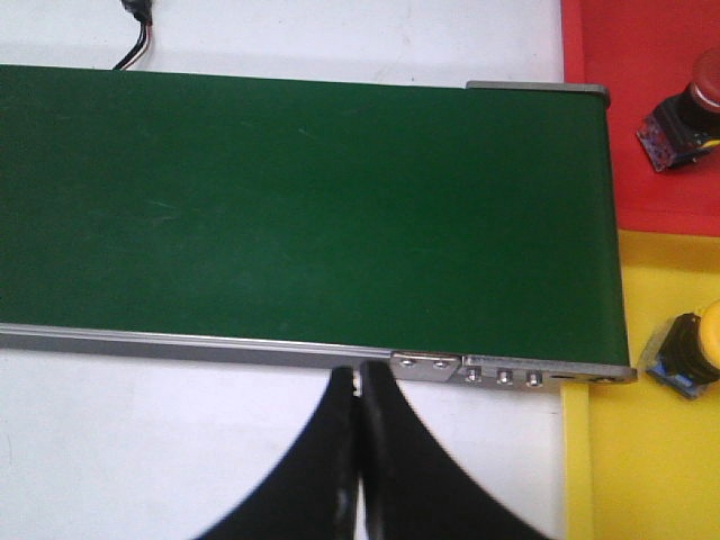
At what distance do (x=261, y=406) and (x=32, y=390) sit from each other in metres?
0.135

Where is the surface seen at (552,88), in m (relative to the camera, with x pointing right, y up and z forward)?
(0.109, 0.094, 0.310)

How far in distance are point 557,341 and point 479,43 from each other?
0.243m

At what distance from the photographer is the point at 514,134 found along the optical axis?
0.992ft

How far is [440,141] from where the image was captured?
0.301 m

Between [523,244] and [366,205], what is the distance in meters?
0.082

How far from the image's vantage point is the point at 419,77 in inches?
15.65

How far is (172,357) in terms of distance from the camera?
0.322m

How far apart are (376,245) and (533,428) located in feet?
0.457

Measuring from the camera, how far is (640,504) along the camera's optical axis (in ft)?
0.966

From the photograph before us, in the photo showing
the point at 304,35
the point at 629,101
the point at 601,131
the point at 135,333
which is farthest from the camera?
the point at 304,35

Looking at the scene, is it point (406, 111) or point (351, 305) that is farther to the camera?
point (406, 111)

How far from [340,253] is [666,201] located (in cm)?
22.4

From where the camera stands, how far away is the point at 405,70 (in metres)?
0.400

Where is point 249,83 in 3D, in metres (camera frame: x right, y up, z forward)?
(-0.061, 0.098, 0.316)

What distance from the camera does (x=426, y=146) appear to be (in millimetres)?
300

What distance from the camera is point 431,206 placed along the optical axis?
28.8 cm

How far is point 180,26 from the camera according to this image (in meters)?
0.418

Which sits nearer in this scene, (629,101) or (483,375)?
(483,375)

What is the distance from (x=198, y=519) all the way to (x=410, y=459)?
0.869ft

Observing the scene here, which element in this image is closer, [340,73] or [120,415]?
[120,415]

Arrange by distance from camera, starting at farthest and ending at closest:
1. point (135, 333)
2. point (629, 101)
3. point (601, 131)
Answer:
1. point (629, 101)
2. point (601, 131)
3. point (135, 333)

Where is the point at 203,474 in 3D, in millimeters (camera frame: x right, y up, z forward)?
(-85, -120, 308)
